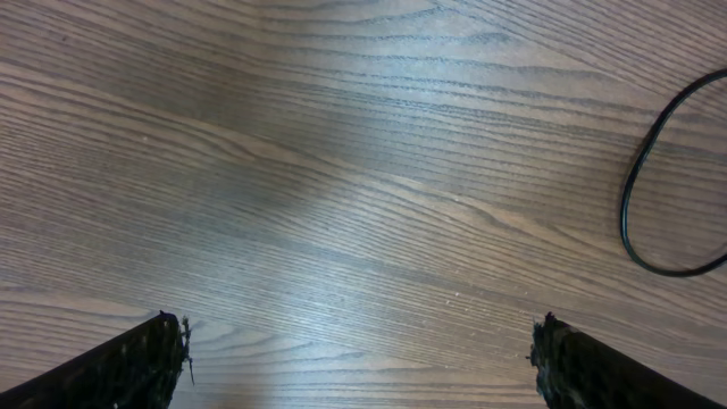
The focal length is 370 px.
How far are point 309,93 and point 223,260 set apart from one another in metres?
0.145

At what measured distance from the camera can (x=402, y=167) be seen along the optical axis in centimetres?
28.0

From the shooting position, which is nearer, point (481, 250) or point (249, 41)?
point (249, 41)

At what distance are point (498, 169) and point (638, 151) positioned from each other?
0.119 meters

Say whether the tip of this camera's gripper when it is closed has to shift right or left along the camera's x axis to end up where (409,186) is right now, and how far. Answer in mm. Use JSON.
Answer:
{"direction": "right", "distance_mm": 35}

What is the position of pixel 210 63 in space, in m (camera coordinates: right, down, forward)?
(-0.102, -0.094, 0.243)

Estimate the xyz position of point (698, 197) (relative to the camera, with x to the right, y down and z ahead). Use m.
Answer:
(0.288, -0.007, 0.316)

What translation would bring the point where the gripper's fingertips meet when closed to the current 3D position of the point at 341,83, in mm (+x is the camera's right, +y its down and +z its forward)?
(-15, -118, 160)

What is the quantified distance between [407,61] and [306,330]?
23.1 centimetres

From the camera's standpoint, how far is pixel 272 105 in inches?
10.06

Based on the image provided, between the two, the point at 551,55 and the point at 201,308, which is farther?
the point at 201,308

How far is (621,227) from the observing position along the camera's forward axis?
0.316 m

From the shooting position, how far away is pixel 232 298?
0.302 m

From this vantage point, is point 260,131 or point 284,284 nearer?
point 260,131

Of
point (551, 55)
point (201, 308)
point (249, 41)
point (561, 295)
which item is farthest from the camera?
point (561, 295)

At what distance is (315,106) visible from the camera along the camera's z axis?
25.9cm

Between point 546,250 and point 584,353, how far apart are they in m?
0.265

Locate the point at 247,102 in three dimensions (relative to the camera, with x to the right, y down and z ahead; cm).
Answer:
(-8.1, -7.1, 25.3)

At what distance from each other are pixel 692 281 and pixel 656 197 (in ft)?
0.349

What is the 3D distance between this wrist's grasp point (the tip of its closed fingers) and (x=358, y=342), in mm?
251

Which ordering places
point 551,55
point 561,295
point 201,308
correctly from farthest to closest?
point 561,295 → point 201,308 → point 551,55

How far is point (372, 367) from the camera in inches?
13.42

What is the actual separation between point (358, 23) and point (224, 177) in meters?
0.143

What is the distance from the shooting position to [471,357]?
34.9cm

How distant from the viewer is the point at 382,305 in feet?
1.047

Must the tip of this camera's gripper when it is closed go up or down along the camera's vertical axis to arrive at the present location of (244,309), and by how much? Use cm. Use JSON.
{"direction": "down", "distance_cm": 5.3}

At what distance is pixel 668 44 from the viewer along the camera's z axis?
270 mm
